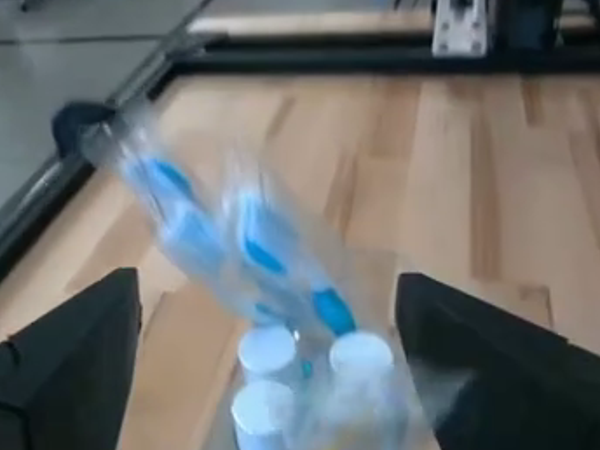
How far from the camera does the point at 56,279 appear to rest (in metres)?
0.41

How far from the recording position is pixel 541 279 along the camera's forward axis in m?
0.37

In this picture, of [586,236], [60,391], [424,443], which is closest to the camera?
[60,391]

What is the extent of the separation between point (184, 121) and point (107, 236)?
0.574ft

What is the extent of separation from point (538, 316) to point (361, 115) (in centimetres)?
26.2

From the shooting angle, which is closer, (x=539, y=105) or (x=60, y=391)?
(x=60, y=391)

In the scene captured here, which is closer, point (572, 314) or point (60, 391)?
point (60, 391)

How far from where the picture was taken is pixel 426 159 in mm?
482

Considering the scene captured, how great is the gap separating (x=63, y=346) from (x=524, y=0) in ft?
1.81

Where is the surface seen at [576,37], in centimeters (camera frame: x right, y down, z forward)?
(26.3, -18.2, 57.6)

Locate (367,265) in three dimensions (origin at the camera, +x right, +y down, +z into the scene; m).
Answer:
(0.043, 0.027, 0.392)

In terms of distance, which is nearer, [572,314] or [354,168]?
[572,314]

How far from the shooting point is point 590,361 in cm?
7.7

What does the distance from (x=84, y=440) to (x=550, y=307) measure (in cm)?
33.2

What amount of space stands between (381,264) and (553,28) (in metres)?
0.31

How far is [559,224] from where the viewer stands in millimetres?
411

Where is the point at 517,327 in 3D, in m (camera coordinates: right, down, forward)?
(0.030, 0.014, 0.087)

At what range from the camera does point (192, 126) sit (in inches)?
22.17

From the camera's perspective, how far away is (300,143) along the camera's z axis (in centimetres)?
51.8

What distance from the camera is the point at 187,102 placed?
605mm

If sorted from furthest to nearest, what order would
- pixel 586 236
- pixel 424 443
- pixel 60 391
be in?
pixel 586 236 > pixel 424 443 > pixel 60 391

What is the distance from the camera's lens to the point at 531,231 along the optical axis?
0.41 meters

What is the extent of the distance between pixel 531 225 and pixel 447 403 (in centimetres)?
34.8
